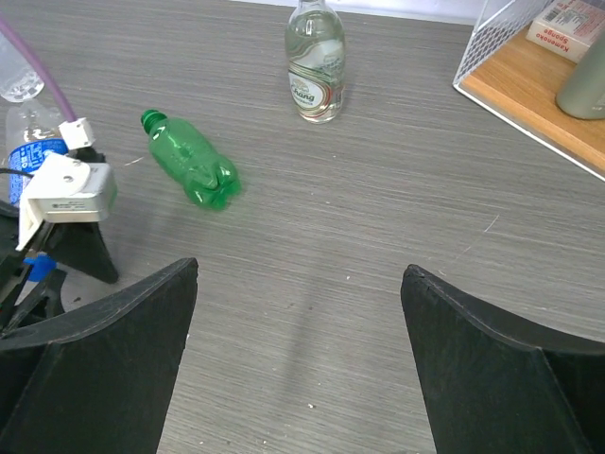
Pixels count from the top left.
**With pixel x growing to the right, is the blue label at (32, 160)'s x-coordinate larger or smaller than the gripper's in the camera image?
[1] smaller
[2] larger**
1

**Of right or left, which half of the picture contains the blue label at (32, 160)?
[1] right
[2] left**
2

